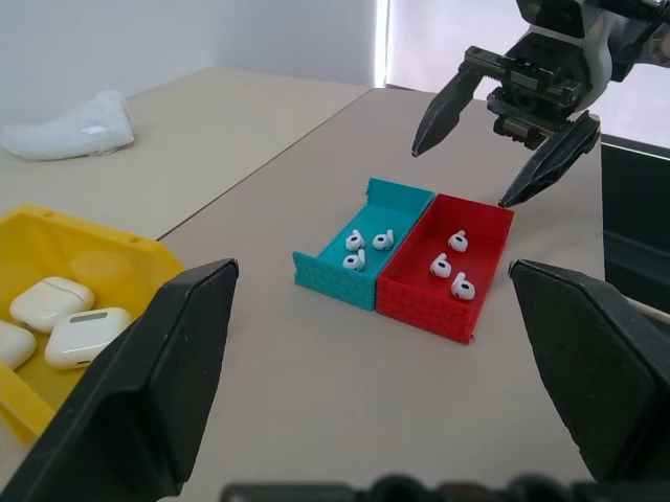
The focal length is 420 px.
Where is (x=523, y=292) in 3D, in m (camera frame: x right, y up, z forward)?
(0.045, -0.009, 0.097)

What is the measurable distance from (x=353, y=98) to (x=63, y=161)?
0.457 metres

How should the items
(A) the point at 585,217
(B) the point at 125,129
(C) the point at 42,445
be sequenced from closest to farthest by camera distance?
(C) the point at 42,445
(A) the point at 585,217
(B) the point at 125,129

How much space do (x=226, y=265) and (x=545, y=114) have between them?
25.4 cm

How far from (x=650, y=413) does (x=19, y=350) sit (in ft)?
1.057

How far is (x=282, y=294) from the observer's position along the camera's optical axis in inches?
12.74

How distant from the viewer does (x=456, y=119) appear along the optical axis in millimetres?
292

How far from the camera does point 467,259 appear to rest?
0.347m

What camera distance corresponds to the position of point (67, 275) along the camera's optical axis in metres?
0.312

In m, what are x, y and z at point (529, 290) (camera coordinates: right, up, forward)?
(0.044, -0.008, 0.094)

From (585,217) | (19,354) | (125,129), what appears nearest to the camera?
(19,354)

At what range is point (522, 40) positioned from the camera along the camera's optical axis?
25.9cm

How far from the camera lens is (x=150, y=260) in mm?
259

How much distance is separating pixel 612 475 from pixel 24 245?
14.27 inches

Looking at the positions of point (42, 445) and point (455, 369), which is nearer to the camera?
point (42, 445)

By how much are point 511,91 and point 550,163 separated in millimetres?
68

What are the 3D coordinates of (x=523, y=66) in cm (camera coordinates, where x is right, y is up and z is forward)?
(11.7, 11.8, 25.2)

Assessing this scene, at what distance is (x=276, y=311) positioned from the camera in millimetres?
310

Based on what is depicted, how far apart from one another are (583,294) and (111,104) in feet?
2.060

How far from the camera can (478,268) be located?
0.336m

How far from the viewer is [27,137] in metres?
0.527

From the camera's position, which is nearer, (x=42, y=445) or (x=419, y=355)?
(x=42, y=445)

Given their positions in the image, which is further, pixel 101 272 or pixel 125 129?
pixel 125 129
